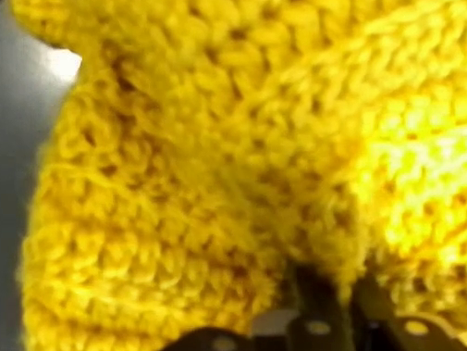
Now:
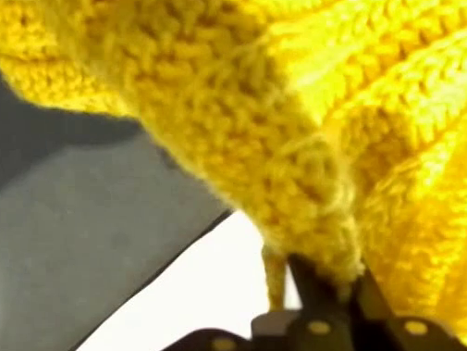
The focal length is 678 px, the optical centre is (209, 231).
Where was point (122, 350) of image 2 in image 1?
out of view
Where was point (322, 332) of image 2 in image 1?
on the gripper
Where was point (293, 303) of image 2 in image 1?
moved
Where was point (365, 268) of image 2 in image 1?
moved
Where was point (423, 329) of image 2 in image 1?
on the gripper
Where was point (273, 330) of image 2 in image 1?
on the gripper
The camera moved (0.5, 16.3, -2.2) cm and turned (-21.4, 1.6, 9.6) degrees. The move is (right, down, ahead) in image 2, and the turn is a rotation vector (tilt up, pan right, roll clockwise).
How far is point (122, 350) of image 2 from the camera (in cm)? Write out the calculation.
Same point in image 1: out of view, so can't triangulate
Depth by eye ≈ 35.8 cm
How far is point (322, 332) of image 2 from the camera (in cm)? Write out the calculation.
Same point in image 1: it moves with the camera, so can't triangulate
Depth by eye ≈ 12.6 cm
